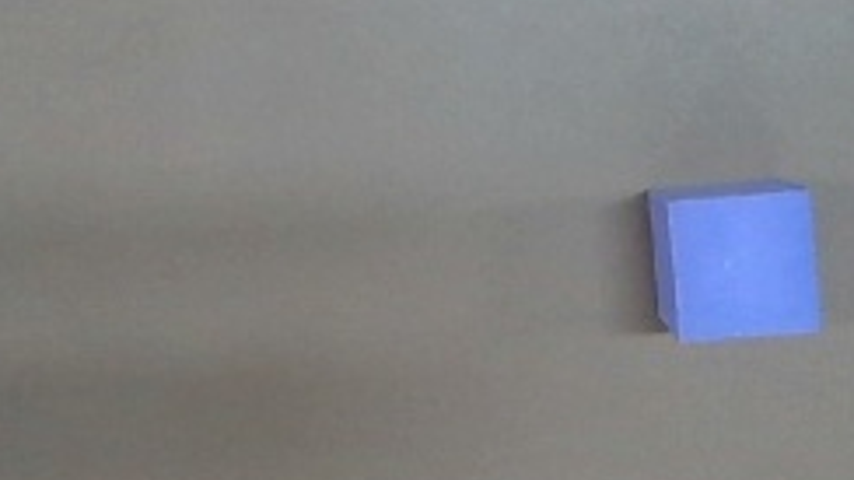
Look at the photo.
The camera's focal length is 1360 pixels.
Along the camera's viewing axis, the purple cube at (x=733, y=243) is 22in out.
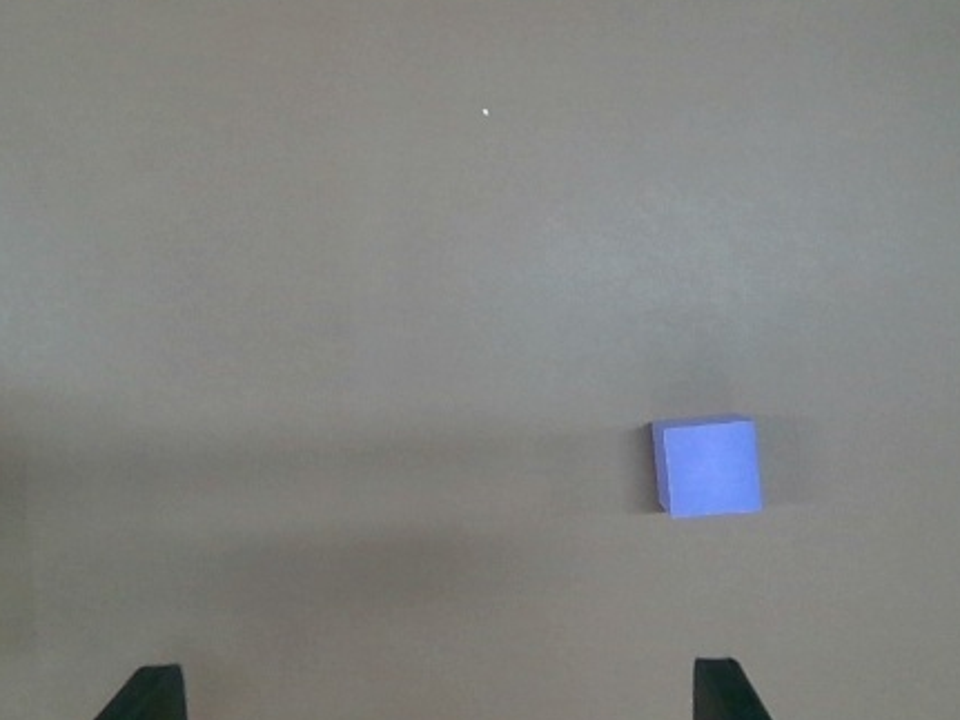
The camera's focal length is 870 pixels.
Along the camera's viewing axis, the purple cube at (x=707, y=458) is 22in out.
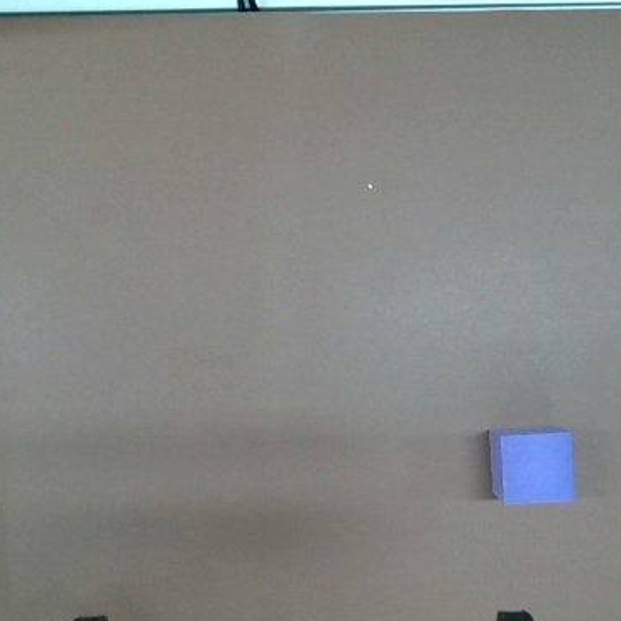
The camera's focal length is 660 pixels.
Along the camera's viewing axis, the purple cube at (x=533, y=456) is 22in out.
